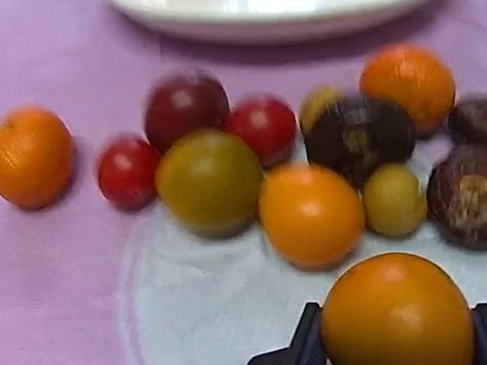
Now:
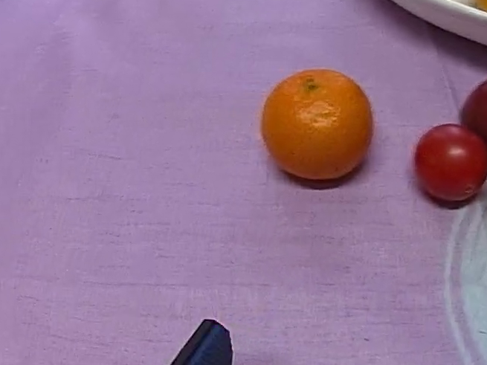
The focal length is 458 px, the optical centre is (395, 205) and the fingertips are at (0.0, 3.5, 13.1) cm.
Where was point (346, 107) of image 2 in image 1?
[39, 137]
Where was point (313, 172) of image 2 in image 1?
[23, 200]
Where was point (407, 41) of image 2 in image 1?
[138, 48]
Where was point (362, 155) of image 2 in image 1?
[67, 175]
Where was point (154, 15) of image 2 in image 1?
out of view
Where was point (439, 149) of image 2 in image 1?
[108, 162]
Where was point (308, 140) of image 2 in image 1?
[10, 174]
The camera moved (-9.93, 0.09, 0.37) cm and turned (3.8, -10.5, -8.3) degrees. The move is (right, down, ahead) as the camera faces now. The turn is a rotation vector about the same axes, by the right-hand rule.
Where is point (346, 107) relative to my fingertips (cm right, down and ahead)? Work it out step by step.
Match in image 1: (39, 137)
Lens distortion: too large to triangulate
Depth by eye ≈ 17.0 cm
Right of the camera = (x - centre x) × depth / focal length = (346 - 395) × 17.0 / 458 = -1.8 cm
Down from the camera = (y - centre y) × depth / focal length = (107 - 205) × 17.0 / 458 = -3.6 cm
From the fingertips = (right, down, depth) - fingertips = (-1.8, -3.6, 17.0) - (0.0, 3.5, 13.1) = (-1.8, -7.1, 3.9) cm
Is that point where the fingertips would close? no
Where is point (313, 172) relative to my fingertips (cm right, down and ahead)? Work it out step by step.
Match in image 1: (23, 200)
Lens distortion: too large to triangulate
Depth by eye ≈ 17.5 cm
Right of the camera = (x - centre x) × depth / focal length = (313 - 395) × 17.5 / 458 = -3.1 cm
Down from the camera = (y - centre y) × depth / focal length = (172 - 205) × 17.5 / 458 = -1.3 cm
From the fingertips = (right, down, depth) - fingertips = (-3.1, -1.3, 17.5) - (0.0, 3.5, 13.1) = (-3.1, -4.8, 4.4) cm
Is that point where the fingertips would close? no
